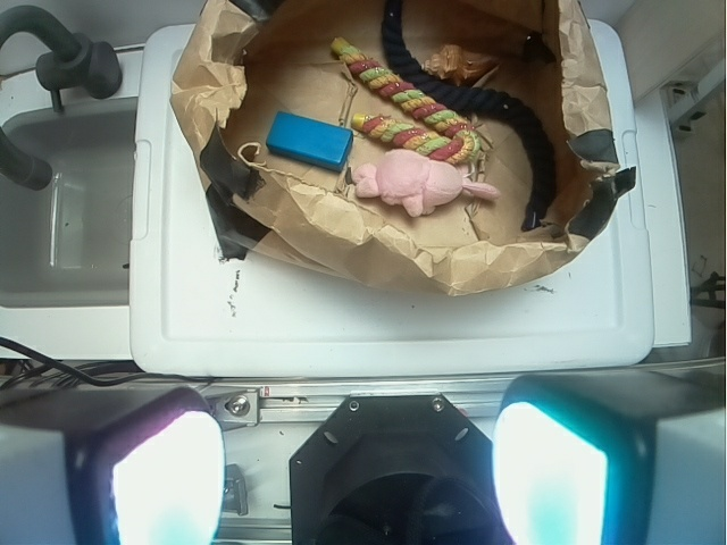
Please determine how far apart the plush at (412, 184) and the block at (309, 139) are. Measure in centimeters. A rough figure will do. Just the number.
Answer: 9
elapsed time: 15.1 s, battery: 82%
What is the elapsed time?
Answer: The elapsed time is 15.1 s.
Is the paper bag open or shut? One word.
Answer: Open
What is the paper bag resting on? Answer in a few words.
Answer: A white plastic lid
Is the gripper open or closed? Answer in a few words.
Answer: It is open
